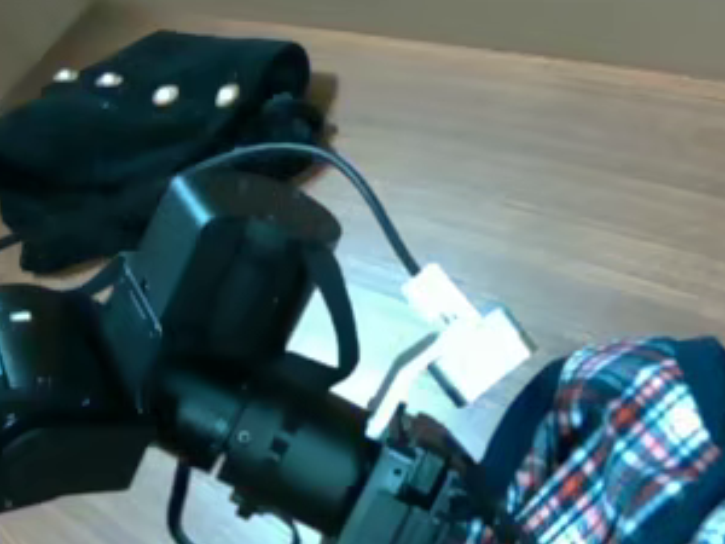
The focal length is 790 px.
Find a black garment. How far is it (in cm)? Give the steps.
Location: (76, 160)
Edges: (2, 216), (300, 46)
Size in the image = sqrt((300 - 2)^2 + (216 - 46)^2) = 343 px
Physical size: about 30.2 cm
Depth = focal length * physical size / size in the image = 790 * 30.2 / 343 = 69.6 cm
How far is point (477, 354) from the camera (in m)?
0.326
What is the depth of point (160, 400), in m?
0.292
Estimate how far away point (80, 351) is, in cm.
28.7
